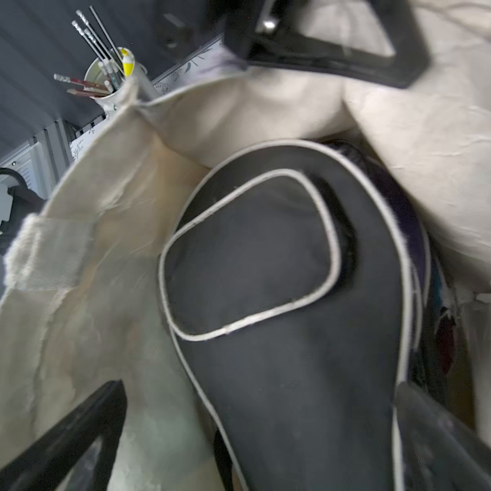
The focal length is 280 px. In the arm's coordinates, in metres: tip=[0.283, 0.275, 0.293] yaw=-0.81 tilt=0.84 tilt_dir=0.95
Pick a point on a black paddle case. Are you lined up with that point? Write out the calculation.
Black paddle case: at (284, 276)
Spot straight below the gripper: (288, 381)
Offset right in the image ~ 0.000 m
Offset up in the image ~ 0.054 m
Image right, in the arm's axes = (cos(yaw), sin(yaw)) = (cos(-0.81), sin(-0.81)) = (0.689, -0.724)
Image up, in the arm's axes = (-sin(yaw), cos(yaw)) = (0.724, 0.689)
Move = offset right * image right + offset up * image up = 0.000 * (0.689, -0.724) + 0.054 * (0.724, 0.689) = (0.039, 0.037) m
Target = tip + move = (0.283, 0.275) + (0.039, 0.037) = (0.322, 0.312) m
Distance to move = sqrt(0.039**2 + 0.037**2) = 0.054 m
Lined up (within 0.02 m)? 0.054 >= 0.02, so no
